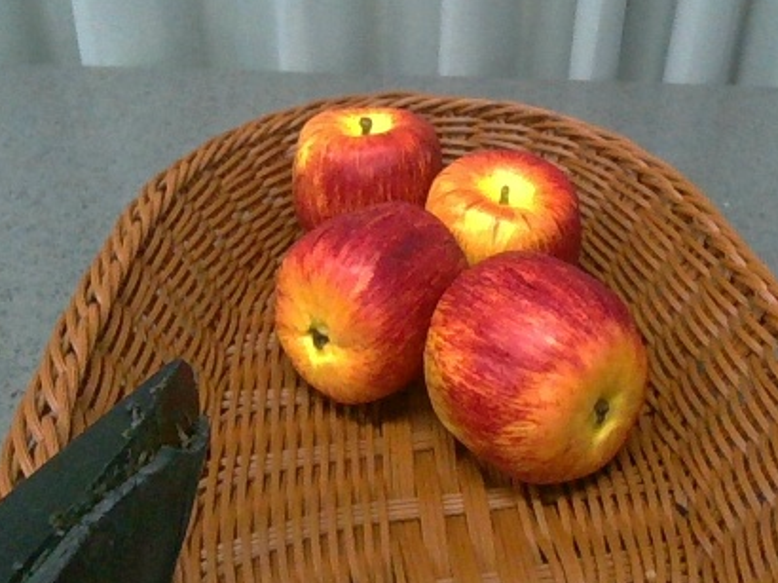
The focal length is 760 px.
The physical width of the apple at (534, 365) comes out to 74 millimetres.
